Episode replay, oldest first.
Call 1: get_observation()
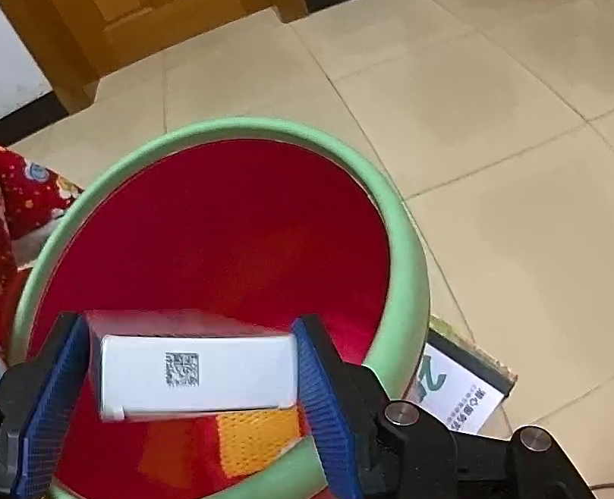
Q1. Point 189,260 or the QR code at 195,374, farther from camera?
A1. point 189,260

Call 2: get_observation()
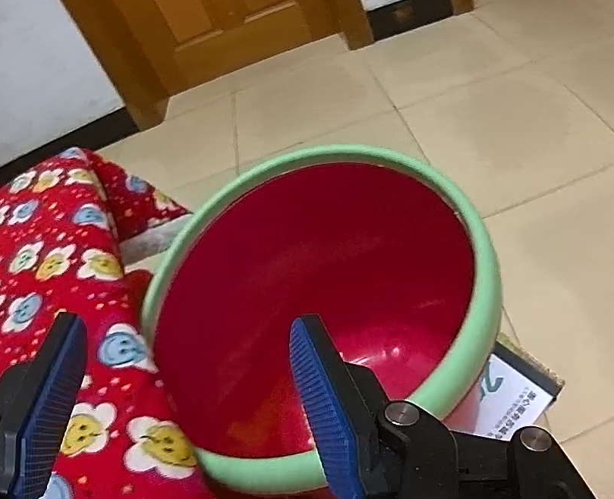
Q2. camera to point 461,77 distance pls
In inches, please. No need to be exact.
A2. approx. 52 in

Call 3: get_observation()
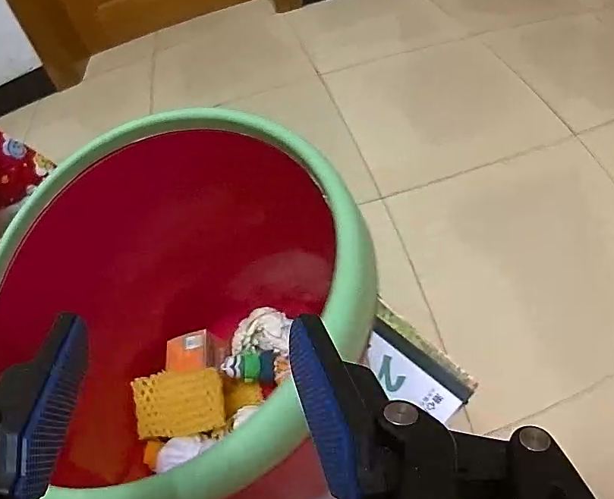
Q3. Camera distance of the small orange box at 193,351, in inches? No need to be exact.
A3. approx. 15 in

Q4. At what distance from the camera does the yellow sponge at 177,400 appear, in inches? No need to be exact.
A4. approx. 14 in

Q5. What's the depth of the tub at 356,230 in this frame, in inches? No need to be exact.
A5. approx. 8 in

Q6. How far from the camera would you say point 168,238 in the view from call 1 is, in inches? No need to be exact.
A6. approx. 13 in

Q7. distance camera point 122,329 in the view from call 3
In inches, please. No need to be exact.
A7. approx. 14 in

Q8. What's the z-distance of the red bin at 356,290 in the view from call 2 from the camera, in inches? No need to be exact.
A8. approx. 17 in

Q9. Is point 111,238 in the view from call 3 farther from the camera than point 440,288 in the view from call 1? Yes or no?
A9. no

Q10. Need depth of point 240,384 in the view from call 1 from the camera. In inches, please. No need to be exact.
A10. approx. 4 in

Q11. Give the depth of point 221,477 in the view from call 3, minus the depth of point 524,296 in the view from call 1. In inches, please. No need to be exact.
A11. -23 in

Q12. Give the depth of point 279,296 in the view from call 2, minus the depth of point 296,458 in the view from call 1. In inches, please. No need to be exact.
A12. 11 in

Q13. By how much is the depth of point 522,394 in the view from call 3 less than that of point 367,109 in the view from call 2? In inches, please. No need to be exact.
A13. 28 in

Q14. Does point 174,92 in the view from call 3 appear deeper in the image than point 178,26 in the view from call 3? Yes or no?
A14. no

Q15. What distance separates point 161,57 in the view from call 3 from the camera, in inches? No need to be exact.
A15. approx. 59 in

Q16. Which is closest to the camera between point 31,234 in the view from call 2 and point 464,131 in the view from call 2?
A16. point 31,234 in the view from call 2

